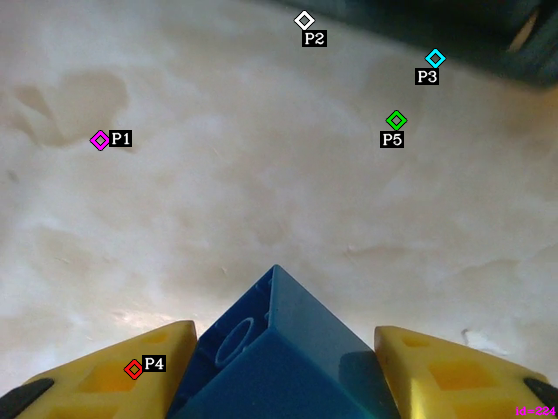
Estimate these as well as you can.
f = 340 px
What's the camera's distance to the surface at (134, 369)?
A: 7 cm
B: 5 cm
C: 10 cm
A
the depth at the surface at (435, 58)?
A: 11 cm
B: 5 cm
A
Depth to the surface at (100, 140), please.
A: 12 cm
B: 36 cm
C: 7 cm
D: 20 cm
A
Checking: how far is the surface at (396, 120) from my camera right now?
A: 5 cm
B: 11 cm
B
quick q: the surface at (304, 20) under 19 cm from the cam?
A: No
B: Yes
B
